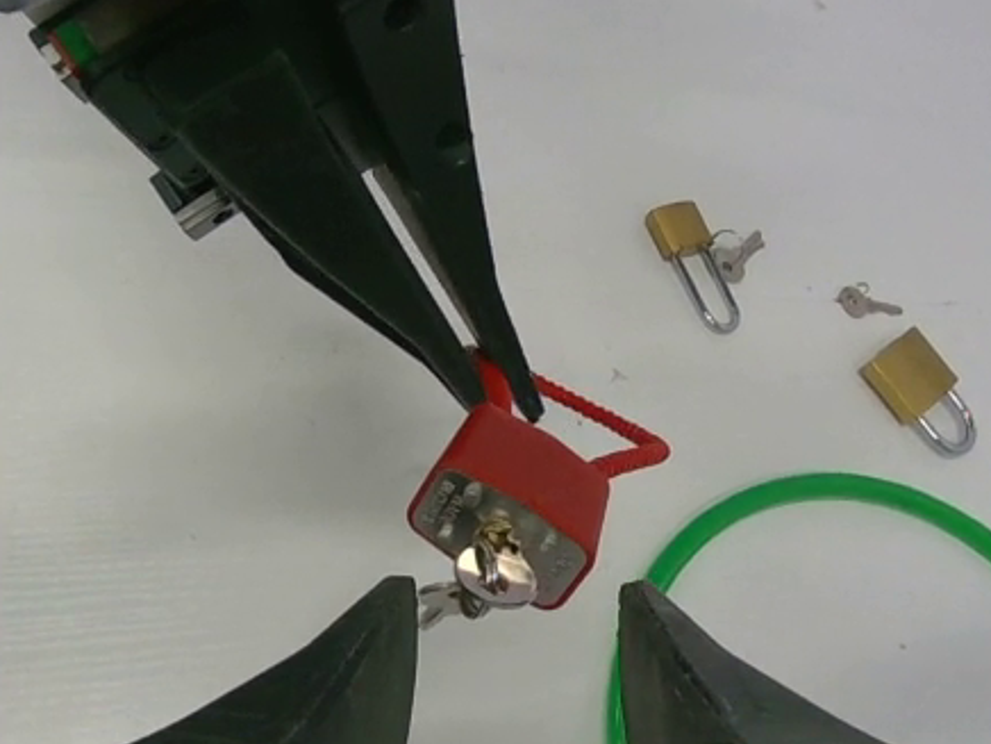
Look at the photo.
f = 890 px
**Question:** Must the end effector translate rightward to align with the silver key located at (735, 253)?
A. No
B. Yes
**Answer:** B

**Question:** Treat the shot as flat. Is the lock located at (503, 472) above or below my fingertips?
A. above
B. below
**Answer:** A

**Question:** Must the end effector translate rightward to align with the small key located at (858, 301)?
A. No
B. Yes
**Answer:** B

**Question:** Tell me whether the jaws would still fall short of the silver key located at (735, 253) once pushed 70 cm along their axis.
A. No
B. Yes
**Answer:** A

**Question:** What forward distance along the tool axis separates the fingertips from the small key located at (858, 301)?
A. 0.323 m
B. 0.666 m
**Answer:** A

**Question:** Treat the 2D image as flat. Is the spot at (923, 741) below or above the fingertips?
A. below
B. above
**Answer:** A

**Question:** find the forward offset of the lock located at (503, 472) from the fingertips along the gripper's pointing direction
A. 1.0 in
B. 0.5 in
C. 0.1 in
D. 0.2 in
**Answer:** A

